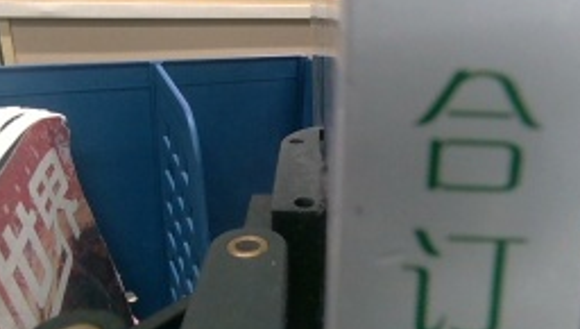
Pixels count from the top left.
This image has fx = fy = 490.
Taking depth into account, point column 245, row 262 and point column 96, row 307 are 17.1 cm apart.
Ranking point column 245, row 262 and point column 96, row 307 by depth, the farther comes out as point column 96, row 307.
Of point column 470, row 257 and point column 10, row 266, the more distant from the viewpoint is point column 10, row 266.
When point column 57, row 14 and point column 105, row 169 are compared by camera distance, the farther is point column 57, row 14.
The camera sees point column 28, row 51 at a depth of 127.2 cm.
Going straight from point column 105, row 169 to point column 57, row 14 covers 116.0 cm.
